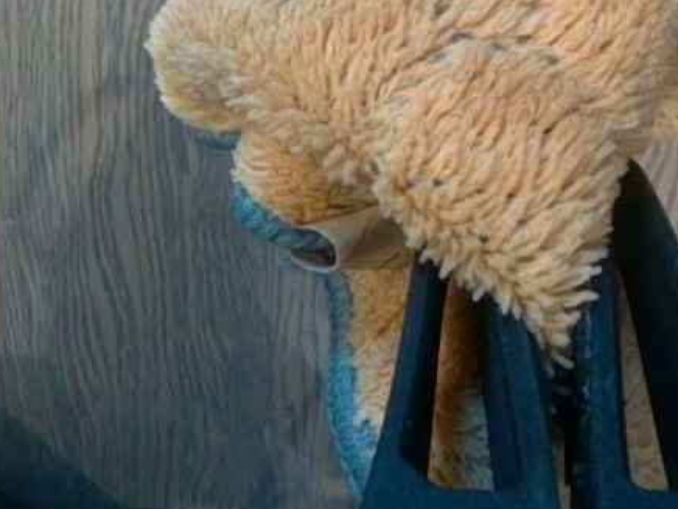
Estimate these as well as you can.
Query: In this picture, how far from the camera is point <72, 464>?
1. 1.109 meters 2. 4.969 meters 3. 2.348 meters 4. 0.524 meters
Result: 4
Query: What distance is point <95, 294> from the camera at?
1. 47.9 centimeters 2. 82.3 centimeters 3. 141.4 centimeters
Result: 1
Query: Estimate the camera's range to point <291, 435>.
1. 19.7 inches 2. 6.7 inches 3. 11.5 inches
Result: 1
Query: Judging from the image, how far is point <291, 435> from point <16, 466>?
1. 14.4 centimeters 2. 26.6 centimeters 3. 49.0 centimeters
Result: 1
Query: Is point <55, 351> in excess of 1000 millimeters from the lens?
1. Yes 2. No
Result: 2
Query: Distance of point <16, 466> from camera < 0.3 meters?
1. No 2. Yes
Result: 1
